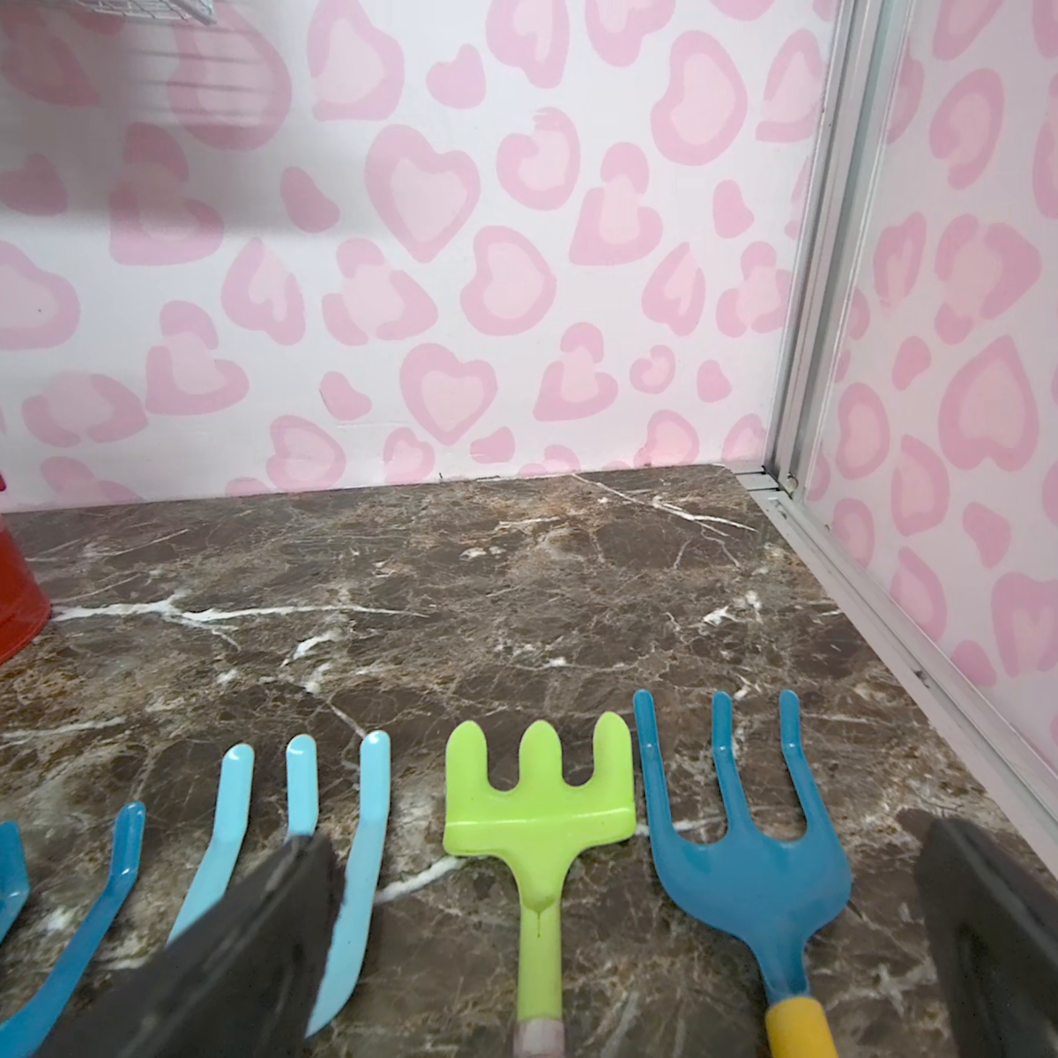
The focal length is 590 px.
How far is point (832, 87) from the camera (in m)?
0.418
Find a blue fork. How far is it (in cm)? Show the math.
Location: (758, 887)
Edge pixels: (662, 883), (847, 860)
Span in pixels = sqrt((847 - 662)^2 + (883 - 860)^2) = 186 px
Physical span ≈ 6.8 cm
Distance from the camera = focal length * physical span / span in pixels = 590 * 6.8 / 186 = 21.6 cm
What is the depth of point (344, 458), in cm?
47.6
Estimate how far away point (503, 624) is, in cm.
32.9
